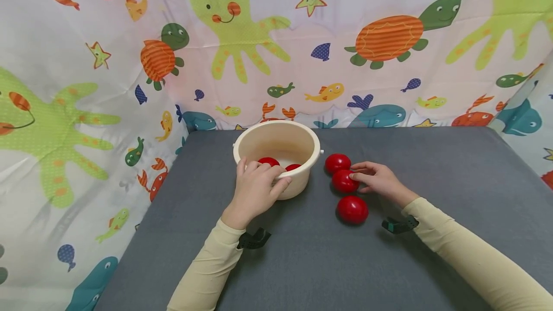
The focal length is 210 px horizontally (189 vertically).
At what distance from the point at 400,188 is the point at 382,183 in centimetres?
3.4

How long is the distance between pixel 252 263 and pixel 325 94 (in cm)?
53.2

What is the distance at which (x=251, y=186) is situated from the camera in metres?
0.366

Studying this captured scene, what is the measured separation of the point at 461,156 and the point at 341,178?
1.216ft

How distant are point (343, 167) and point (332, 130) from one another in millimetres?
216

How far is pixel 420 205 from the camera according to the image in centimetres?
38.4

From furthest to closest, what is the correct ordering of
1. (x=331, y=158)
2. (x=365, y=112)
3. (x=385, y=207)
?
(x=365, y=112)
(x=331, y=158)
(x=385, y=207)

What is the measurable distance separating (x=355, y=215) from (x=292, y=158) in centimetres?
23.4

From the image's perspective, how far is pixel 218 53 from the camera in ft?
1.864

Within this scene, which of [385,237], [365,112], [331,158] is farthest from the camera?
[365,112]

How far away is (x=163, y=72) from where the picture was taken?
623mm

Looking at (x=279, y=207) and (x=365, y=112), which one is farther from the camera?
(x=365, y=112)

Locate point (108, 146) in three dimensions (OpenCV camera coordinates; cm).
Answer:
(-35.5, -2.1, 44.7)

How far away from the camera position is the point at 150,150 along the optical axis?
57.7 centimetres

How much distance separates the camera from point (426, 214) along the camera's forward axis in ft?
1.217

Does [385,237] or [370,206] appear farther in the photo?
[370,206]

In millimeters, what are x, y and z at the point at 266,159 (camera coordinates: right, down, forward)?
(-25, 12, 577)

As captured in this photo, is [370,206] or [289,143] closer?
[370,206]

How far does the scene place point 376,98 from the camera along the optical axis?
626mm

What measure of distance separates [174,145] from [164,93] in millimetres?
179

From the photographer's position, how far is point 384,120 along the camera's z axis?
687mm

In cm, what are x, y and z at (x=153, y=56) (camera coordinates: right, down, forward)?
(-32.7, -29.6, 56.2)

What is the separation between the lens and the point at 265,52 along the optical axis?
1.797 feet
